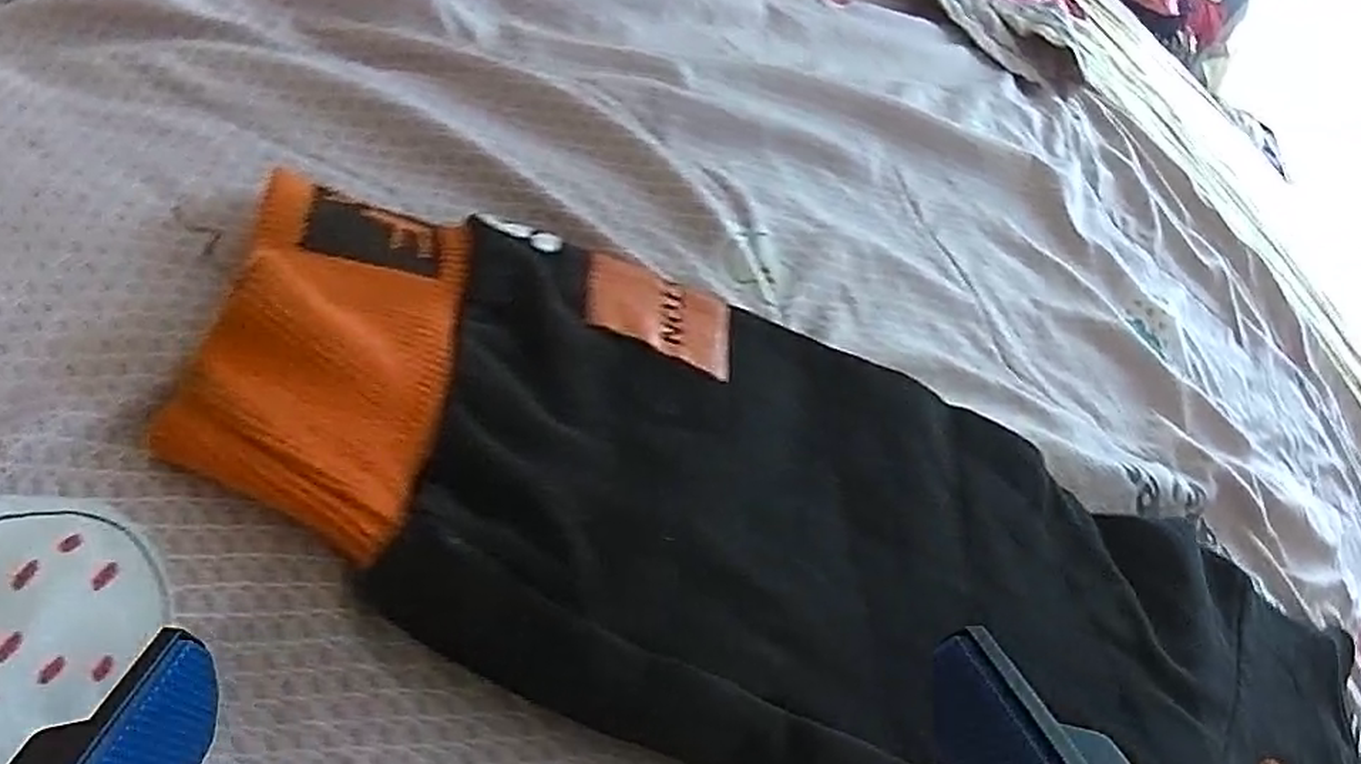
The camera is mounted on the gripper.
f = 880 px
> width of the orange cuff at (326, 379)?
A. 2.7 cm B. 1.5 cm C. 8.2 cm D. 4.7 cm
D
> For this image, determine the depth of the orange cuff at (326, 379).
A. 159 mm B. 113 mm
A
